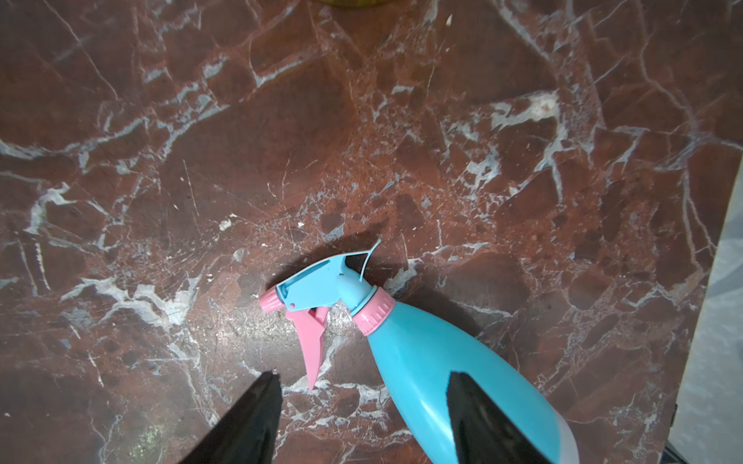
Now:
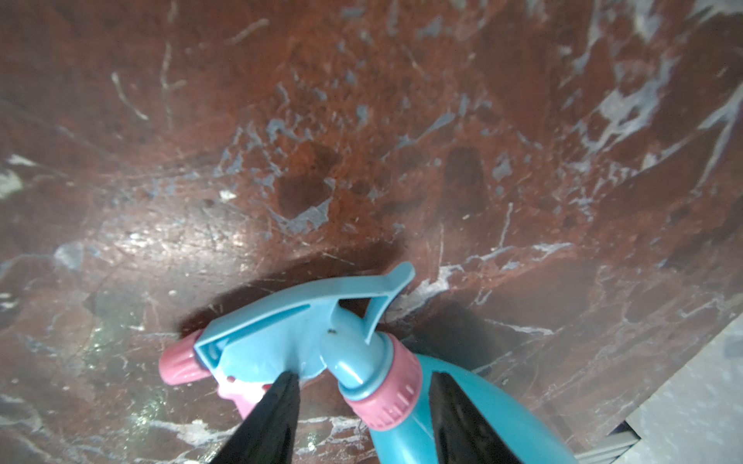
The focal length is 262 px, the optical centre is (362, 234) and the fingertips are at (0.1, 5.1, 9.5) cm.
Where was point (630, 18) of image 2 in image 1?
[462, 135]
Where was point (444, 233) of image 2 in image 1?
[405, 238]
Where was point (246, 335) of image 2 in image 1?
[300, 279]
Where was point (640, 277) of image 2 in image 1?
[561, 267]
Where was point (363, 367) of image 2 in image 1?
[358, 293]
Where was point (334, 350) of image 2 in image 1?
[342, 284]
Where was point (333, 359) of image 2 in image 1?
[342, 290]
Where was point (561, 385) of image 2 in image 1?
[550, 377]
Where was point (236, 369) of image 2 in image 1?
[295, 299]
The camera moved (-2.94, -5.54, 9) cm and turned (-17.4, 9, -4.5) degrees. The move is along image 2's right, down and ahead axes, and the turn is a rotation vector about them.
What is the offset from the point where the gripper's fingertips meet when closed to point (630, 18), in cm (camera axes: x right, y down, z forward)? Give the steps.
In image 1: (462, 135)
Lens distortion: small
Without the rotation = (462, 135) rotated by (17.4, -9, 4.5) degrees = (442, 46)
Shift in x = 442 - 630 = -188 px
Pixels from centre = 442 - 362 = 80 px
Depth = (focal length · move right - pixels from centre · move ahead) / shift = (262 · (-2.94) - 80 · 9) / (-188) = (-770.28 - 720) / (-188) = -1490.28 / (-188) = 7.9 cm
Right of the camera ≈ 8.2 cm
Down from the camera ≈ -6.1 cm
Offset = (right, down, depth) - fingertips = (8.2, -6.1, 7.9) - (0.1, 5.1, 9.5) = (8.1, -11.2, -1.6) cm
Would the fingertips close on that exact spot? no
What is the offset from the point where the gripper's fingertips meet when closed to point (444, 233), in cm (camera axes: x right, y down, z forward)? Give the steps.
In image 1: (405, 238)
Lens distortion: small
Without the rotation = (405, 238) rotated by (17.4, -9, 4.5) degrees = (367, 159)
Shift in x = 367 - 444 = -77 px
Pixels from centre = 367 - 362 = 5 px
Depth = (focal length · move right - pixels from centre · move ahead) / shift = (262 · (-2.94) - 5 · 9) / (-77) = (-770.28 - 45) / (-77) = -815.28 / (-77) = 10.6 cm
Right of the camera = (x - centre x) · depth / focal length = (444 - 362) · 10.6 / 262 = 3.3 cm
Down from the camera = (y - centre y) · depth / focal length = (233 - 234) · 10.6 / 262 = 0.0 cm
Offset = (right, down, depth) - fingertips = (3.3, 0.0, 10.6) - (0.1, 5.1, 9.5) = (3.2, -5.1, 1.1) cm
Would the fingertips close on that exact spot? no
